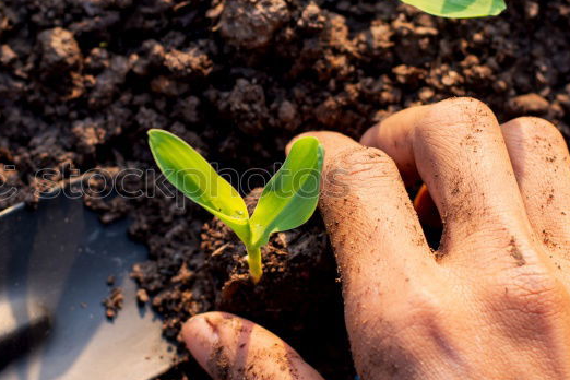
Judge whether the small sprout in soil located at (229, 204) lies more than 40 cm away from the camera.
no
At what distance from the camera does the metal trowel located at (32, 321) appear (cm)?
34.9
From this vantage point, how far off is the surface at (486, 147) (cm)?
30.9
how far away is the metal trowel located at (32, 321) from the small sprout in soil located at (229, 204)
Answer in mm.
80
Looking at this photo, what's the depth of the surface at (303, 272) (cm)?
33.2
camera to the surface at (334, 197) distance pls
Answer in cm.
31.4
